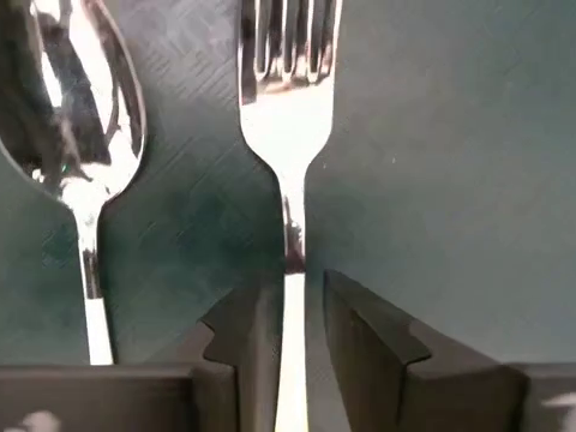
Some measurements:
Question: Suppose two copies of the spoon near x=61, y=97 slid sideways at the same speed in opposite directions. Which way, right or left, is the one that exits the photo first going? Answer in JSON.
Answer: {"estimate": "left"}

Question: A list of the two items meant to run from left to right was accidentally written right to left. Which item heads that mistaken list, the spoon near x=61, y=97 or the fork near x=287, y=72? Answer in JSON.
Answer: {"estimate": "the fork"}

